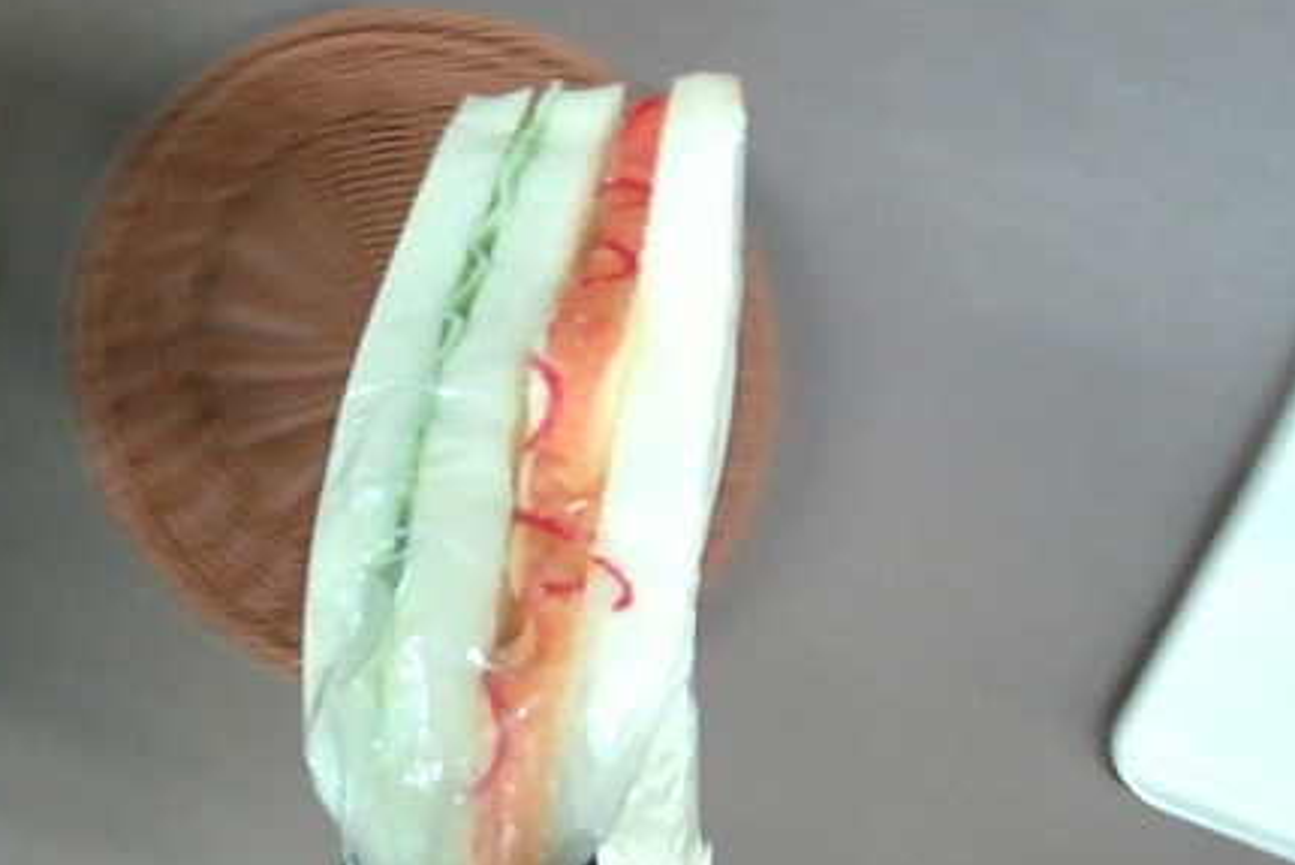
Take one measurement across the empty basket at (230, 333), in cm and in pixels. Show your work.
Actual size ~ 25.5 cm
Edges: (139, 542), (427, 13)
Size in the image = sqrt((427 - 139)**2 + (542 - 13)**2) = 602 px
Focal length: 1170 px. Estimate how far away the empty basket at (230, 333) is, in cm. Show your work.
Depth = focal length * actual size / size in the image = 1170 * 25.5 / 602 = 49.6 cm
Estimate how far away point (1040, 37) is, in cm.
48.8
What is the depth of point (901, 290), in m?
0.513
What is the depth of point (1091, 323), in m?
0.511
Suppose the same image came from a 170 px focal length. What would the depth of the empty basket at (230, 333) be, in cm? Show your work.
Depth = focal length * actual size / size in the image = 170 * 25.5 / 602 = 7.2 cm
